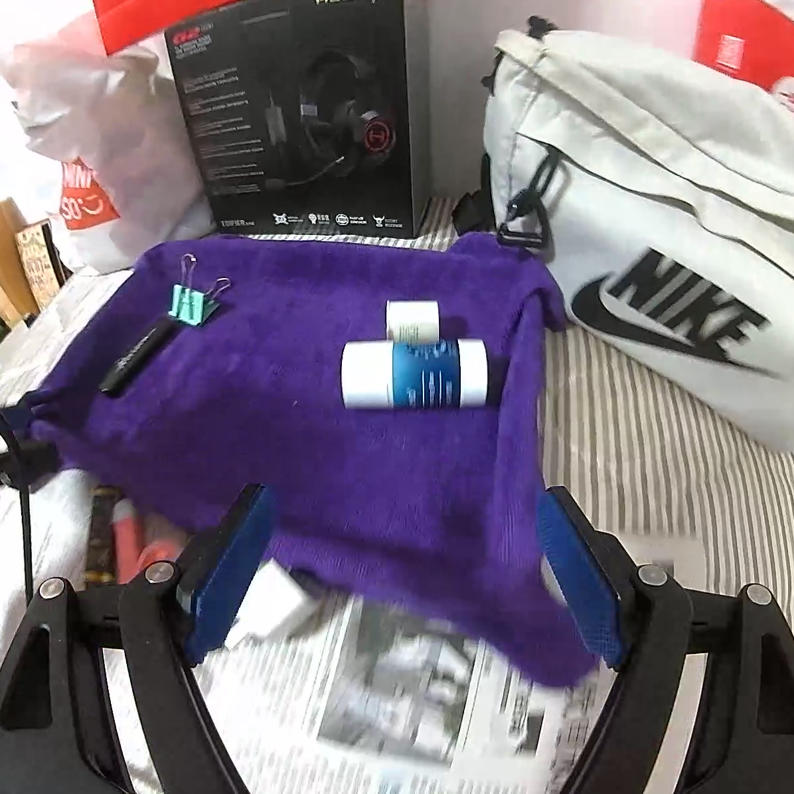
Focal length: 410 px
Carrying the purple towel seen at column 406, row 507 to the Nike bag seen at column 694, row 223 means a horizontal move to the right in the frame.
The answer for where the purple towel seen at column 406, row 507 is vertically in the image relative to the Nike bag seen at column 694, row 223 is down.
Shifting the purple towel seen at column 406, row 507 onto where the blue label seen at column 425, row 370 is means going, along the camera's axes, 0.9 cm to the right, 6.8 cm up and 1.2 cm forward.
